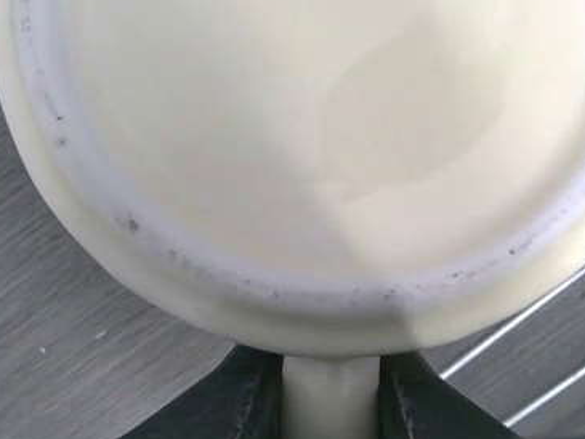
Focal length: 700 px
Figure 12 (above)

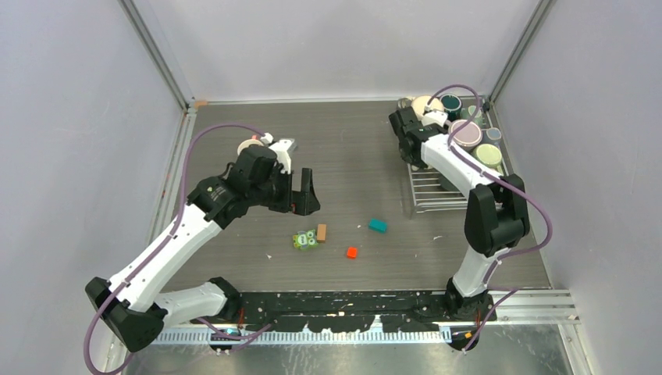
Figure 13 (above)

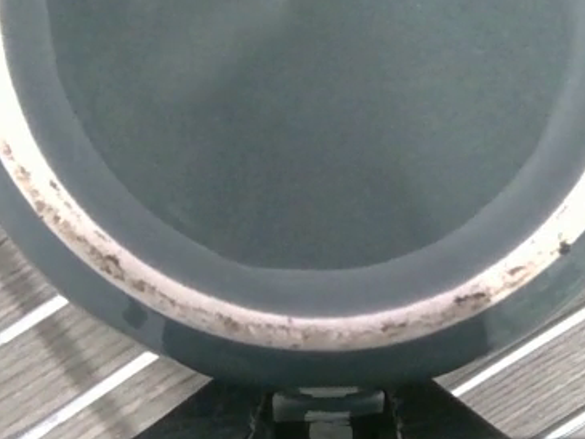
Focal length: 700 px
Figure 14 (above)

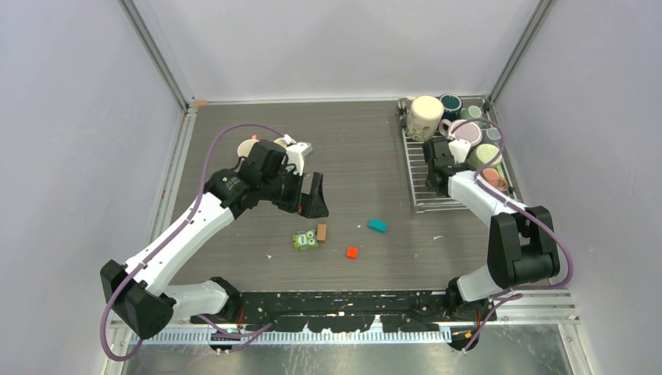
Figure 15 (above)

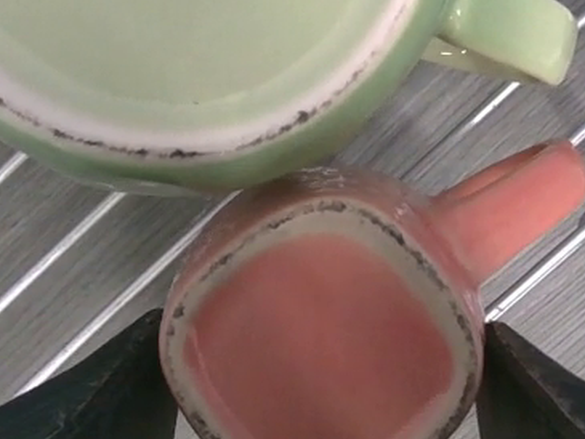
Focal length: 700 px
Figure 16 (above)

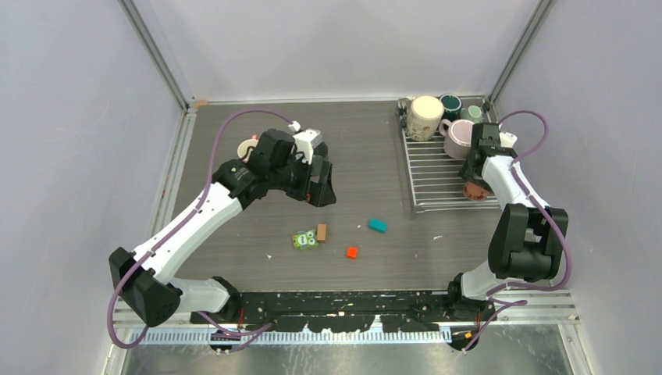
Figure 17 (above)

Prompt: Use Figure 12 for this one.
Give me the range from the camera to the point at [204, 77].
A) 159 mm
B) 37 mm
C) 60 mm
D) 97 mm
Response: D

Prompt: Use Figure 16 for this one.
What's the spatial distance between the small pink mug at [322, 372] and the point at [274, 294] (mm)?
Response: 16 mm

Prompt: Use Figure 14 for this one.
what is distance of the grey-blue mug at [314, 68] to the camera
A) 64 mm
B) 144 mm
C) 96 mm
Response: C

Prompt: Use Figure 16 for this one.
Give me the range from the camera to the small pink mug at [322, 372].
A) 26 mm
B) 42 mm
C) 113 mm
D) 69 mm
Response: C

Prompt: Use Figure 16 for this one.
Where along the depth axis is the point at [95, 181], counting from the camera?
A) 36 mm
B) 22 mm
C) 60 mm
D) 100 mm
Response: D

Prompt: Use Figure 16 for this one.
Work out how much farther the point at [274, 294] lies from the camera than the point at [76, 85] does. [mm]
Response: 23 mm

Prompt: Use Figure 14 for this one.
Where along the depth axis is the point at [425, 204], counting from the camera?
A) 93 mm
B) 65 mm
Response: A

